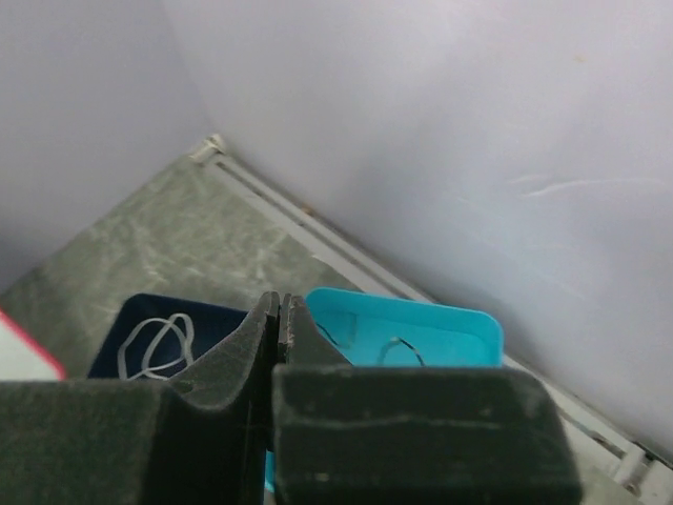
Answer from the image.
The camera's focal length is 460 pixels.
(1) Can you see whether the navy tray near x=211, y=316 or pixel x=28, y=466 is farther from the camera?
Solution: The navy tray near x=211, y=316.
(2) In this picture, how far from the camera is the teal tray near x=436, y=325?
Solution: 46.3cm.
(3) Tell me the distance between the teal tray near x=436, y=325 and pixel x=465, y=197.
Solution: 14.7cm.
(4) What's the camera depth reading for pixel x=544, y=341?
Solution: 43.5cm.
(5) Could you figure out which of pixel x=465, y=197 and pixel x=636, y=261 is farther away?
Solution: Pixel x=465, y=197.
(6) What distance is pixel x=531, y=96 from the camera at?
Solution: 27.2cm.
